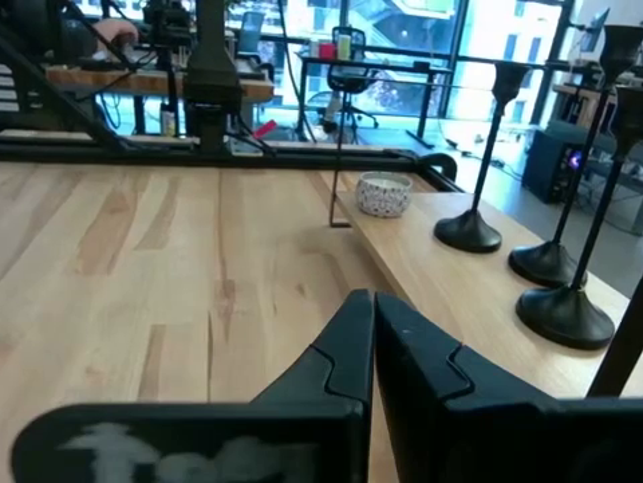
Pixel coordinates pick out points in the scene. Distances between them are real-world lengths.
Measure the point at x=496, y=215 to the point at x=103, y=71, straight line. It's about 1.660 meters.
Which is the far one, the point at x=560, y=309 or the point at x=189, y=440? My answer is the point at x=560, y=309.
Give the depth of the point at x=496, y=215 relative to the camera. The point at x=496, y=215 sits about 0.516 meters away.
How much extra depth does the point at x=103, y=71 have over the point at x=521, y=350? Roughly 1.382 meters.
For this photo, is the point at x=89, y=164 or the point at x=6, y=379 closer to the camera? Pretty sure it's the point at x=6, y=379.
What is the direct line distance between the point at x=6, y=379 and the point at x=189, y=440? Roughly 0.329 meters in a straight line.
